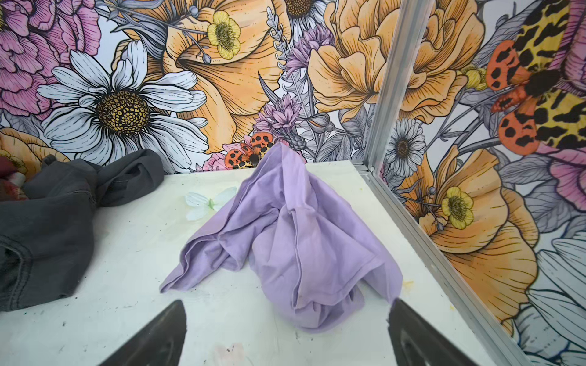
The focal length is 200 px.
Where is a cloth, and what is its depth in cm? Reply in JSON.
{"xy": [316, 250], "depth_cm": 22.9}
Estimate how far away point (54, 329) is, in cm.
24.0
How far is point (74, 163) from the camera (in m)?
0.393
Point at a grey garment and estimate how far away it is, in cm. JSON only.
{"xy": [45, 225], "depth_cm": 26.6}
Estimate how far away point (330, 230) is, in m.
0.288
